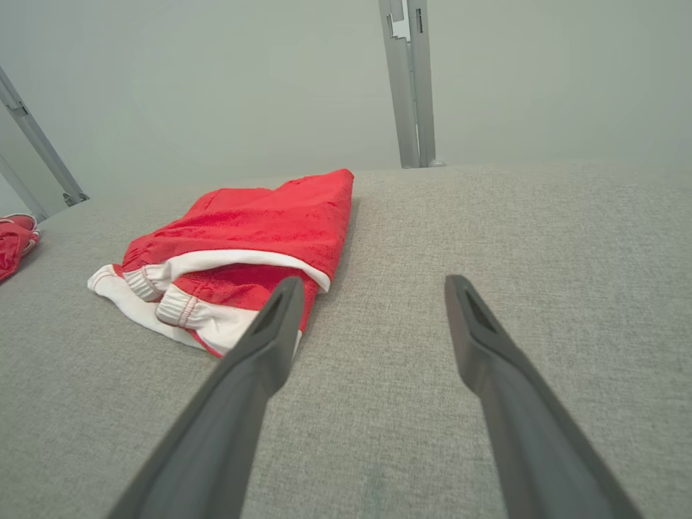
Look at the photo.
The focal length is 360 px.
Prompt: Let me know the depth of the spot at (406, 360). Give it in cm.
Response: Depth: 19.4 centimeters.

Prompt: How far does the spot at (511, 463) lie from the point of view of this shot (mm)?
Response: Roughly 62 millimeters from the viewpoint.

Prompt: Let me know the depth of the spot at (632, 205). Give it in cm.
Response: About 26.1 centimeters from the camera.

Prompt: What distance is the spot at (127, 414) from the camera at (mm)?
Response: Somewhere near 212 millimeters.

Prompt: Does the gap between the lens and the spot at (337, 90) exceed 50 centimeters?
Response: Yep

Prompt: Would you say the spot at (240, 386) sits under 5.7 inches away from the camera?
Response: Yep

